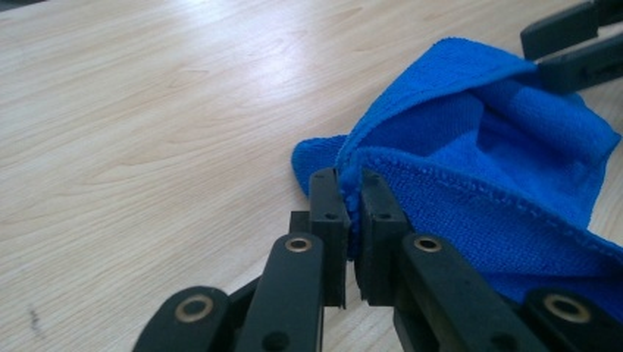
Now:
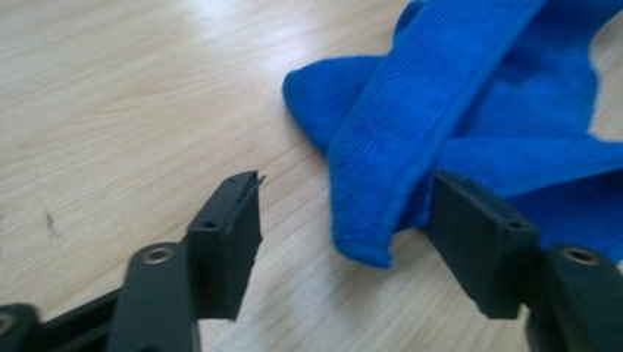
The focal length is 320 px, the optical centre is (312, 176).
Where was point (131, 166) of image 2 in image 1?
[123, 251]
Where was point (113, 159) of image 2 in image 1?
[105, 241]
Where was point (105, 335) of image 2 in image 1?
on the gripper
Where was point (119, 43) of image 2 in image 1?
[111, 96]
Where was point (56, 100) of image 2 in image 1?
[43, 165]
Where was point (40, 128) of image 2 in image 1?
[25, 199]
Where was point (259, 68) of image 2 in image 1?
[257, 135]
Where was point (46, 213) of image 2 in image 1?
[30, 308]
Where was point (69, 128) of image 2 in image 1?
[57, 201]
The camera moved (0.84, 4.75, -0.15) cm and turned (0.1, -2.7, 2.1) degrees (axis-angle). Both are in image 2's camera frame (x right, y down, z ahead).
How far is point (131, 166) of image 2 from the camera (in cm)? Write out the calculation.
Same point in image 1: (123, 251)
Lens distortion: small
Corrected for the turn = (123, 251) rotated by (-0.1, 2.7, -2.1) degrees = (146, 256)
Parallax in y = 256 - 166 = 90 px
Pixels from centre = 256 - 176 = 80 px
Depth = (focal length * move down - pixels from centre * move ahead) / parallax = (320 * 4.75 - 80 * (-0.15)) / 90 = (1520 - (-12)) / 90 = 1532 / 90 = 17.0 cm
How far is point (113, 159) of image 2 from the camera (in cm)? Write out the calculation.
Same point in image 1: (105, 241)
Lens distortion: small
Corrected for the turn = (105, 241) rotated by (-0.1, 2.7, -2.1) degrees = (128, 247)
Parallax in y = 247 - 159 = 88 px
Pixels from centre = 247 - 176 = 71 px
Depth = (focal length * move down - pixels from centre * move ahead) / parallax = (320 * 4.75 - 71 * (-0.15)) / 88 = (1520 - (-10.65)) / 88 = 1530.65 / 88 = 17.4 cm
